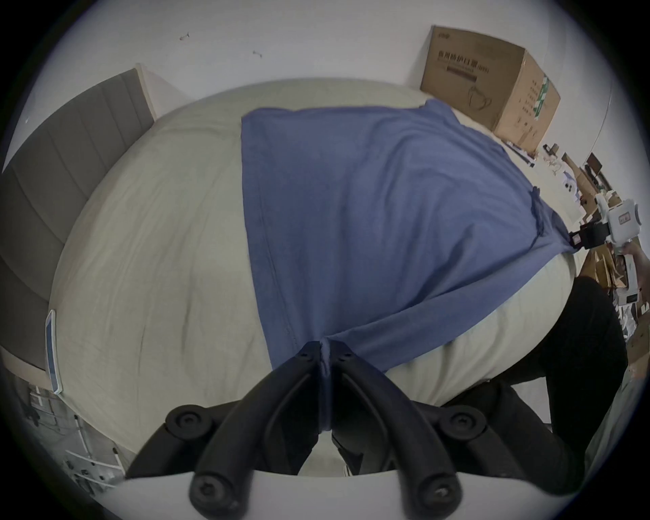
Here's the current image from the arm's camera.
which nearer point (457, 199) vs point (369, 107) ... point (457, 199)
range point (253, 223) to point (300, 147) (mm) ... 139
point (432, 196) depth (from camera) (mm) ... 194
depth at point (213, 369) (mm) ... 108
point (282, 188) vs point (300, 147) closest ... point (282, 188)
point (253, 223) z distance from camera (mm) ... 168
